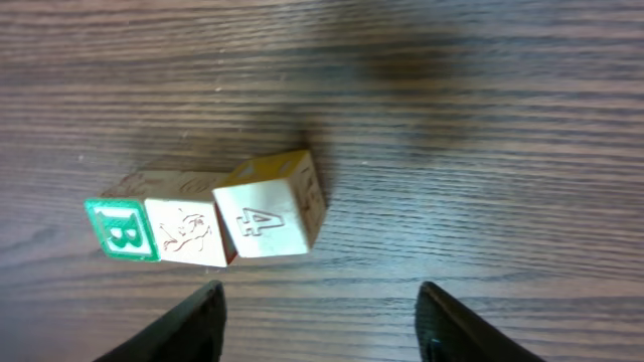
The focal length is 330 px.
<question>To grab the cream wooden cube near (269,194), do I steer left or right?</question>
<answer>Left</answer>
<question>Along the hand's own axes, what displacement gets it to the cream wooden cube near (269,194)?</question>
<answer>0.017 m to the left, 0.020 m up, 0.027 m forward</answer>
